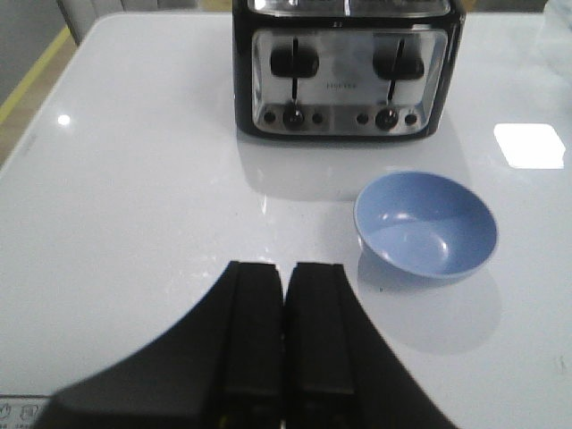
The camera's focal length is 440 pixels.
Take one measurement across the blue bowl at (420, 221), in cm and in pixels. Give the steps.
Actual size ≈ 13.1 cm
Edges: (360, 192), (489, 256)
Apparent size = √((489 − 360)² + (256 − 192)²) = 144 px
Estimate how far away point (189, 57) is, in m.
0.725
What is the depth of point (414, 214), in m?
0.478
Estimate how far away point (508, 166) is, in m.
0.551
